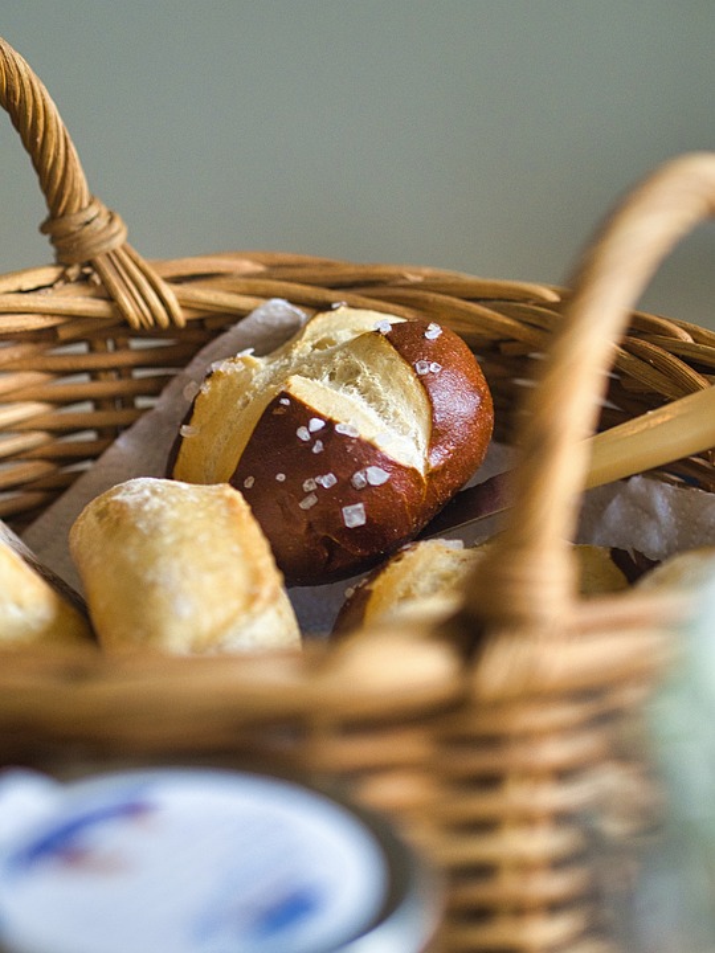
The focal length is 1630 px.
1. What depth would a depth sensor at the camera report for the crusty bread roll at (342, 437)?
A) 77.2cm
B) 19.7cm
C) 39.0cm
C) 39.0cm
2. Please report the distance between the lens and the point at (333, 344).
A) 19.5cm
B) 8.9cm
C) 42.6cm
C) 42.6cm
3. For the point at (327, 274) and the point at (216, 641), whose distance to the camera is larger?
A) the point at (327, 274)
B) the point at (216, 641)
A) the point at (327, 274)
